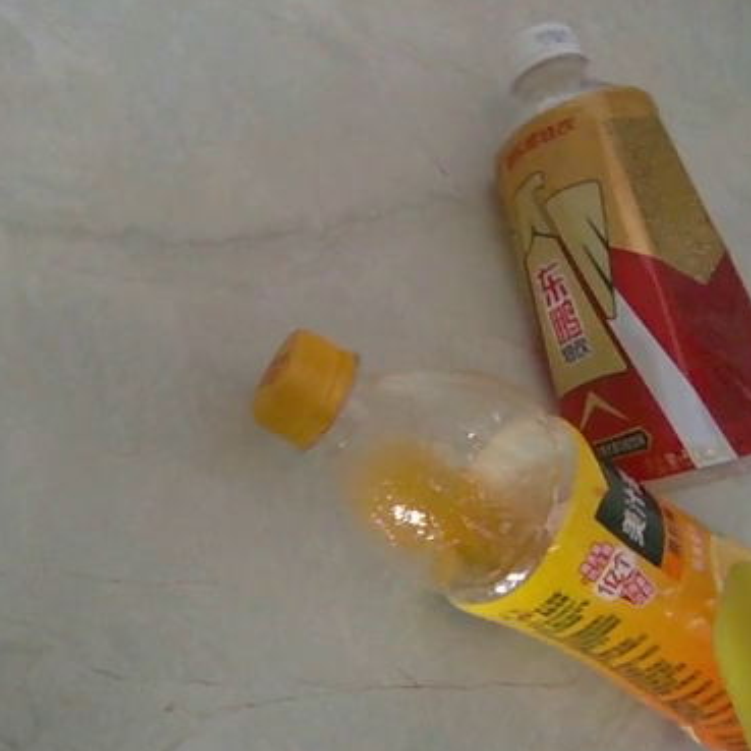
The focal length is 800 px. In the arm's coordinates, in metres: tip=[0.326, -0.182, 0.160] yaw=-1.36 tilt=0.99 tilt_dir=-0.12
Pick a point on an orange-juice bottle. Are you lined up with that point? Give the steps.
Orange-juice bottle: at (544, 542)
Going straight down, the gripper lands at: (72, 659)
Error right in the image ≈ 0.105 m
Error up in the image ≈ 0.028 m
Image right, in the arm's axes = (cos(yaw), sin(yaw)) = (cos(-1.36), sin(-1.36)) = (0.209, -0.978)
Image up, in the arm's axes = (-sin(yaw), cos(yaw)) = (0.978, 0.209)
Move = error right × image right + error up × image up = 0.105 × (0.209, -0.978) + 0.028 × (0.978, 0.209) = (0.049, -0.097) m
Target = tip + move = (0.326, -0.182) + (0.049, -0.097) = (0.375, -0.279) m
Length of the move = √(0.049² + (-0.097)²) = 0.109 m
Lined up (within 0.02 m)? 0.109 ≥ 0.02, so no
